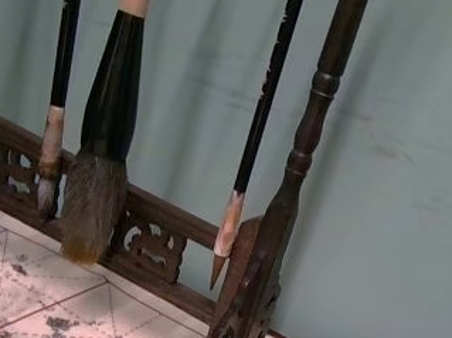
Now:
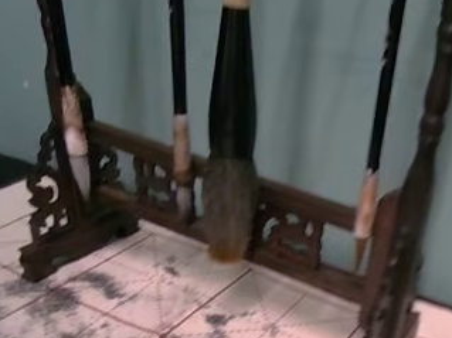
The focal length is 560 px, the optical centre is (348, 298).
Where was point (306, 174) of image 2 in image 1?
[183, 197]
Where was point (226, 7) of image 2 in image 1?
[120, 11]
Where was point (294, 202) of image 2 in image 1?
[159, 213]
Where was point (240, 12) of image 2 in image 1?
[134, 20]
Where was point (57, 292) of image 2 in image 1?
out of view
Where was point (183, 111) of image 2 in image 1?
[60, 104]
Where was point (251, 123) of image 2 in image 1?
[128, 128]
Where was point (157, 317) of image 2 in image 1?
out of view
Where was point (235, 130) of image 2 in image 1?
[110, 131]
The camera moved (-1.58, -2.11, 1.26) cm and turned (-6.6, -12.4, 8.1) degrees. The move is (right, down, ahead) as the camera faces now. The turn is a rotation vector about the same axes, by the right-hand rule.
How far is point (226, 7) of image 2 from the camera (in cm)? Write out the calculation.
Match in image 1: (120, 11)
Lens distortion: too large to triangulate
Depth ≈ 26.1 cm
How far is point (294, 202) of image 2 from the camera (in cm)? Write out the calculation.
Match in image 1: (159, 213)
Lens distortion: small
Without the rotation = (159, 213) rotated by (6.6, 12.4, -8.1) degrees = (270, 170)
Disparity in y = 170 - 202 = -32 px
Pixels from centre = 170 - 298 = -128 px
Depth = (focal length × move down - pixels from centre × move ahead) / disparity = (560 × (-2.11) - (-128) × 1.26) / (-32) = (-1181.6 - (-161.28)) / (-32) = -1020.32 / (-32) = 31.9 cm
